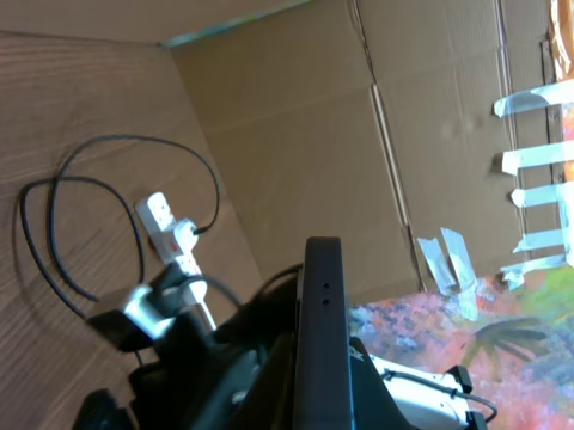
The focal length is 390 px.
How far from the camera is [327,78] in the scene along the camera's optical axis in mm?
913

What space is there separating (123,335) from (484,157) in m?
0.914

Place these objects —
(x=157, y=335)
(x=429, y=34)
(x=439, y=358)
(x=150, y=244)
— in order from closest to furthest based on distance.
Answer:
(x=157, y=335), (x=150, y=244), (x=429, y=34), (x=439, y=358)

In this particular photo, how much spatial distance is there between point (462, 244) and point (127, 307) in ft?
3.132

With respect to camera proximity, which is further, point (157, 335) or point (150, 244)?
point (150, 244)

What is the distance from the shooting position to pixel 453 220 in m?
1.001

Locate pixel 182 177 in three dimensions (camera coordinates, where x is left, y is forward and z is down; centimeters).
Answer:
(21.3, 82.9, -7.8)

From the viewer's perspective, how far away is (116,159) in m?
0.634

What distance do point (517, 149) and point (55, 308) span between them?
979mm

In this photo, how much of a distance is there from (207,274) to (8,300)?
431mm

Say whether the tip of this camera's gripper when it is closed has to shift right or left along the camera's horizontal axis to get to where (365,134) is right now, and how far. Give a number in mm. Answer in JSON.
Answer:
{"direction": "right", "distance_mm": 186}

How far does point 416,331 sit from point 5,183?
1.070m

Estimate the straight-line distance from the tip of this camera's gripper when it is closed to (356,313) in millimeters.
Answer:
1121

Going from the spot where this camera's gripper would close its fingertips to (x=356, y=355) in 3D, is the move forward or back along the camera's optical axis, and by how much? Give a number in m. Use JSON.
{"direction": "back", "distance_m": 0.017}

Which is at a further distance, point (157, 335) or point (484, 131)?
point (484, 131)

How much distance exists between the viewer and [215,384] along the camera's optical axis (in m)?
0.241

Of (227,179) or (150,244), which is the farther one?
(227,179)

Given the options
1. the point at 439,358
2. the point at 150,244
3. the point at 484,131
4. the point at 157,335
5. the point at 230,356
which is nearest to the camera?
the point at 230,356

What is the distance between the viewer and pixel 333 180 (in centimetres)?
100.7

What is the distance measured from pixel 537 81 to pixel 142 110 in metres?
0.860

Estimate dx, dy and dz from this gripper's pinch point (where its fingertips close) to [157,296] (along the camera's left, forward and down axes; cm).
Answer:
(9.7, 18.1, 2.2)

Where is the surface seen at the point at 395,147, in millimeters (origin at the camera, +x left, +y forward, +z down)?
(-271, 950, -169)

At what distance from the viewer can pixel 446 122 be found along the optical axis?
2.982ft

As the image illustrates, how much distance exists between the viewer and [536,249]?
3.280 feet

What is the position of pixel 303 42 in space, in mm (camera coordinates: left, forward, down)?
(-39, 891, -397)

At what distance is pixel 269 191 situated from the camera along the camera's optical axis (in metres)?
1.046

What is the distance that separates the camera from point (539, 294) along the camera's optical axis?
105.1 cm
